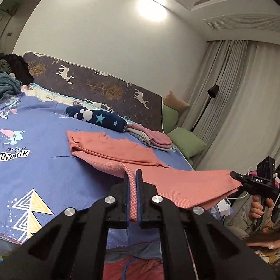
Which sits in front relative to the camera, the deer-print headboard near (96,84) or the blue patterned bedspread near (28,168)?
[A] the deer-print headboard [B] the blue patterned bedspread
[B]
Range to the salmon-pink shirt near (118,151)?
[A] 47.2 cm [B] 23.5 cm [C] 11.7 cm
[A]
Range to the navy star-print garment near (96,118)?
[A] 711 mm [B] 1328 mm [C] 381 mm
[A]
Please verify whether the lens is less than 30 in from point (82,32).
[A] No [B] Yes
[A]
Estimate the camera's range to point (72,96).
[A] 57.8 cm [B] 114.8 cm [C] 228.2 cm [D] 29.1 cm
[B]
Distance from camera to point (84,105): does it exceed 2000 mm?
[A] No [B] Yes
[A]
